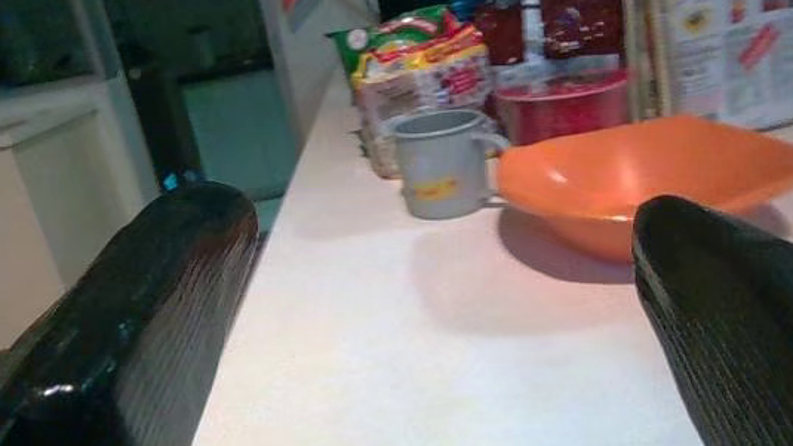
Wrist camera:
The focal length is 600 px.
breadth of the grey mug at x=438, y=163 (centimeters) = 9.5
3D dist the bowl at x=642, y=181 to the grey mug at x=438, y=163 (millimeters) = 159
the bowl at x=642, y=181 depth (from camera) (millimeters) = 457
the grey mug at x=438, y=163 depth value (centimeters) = 50.0
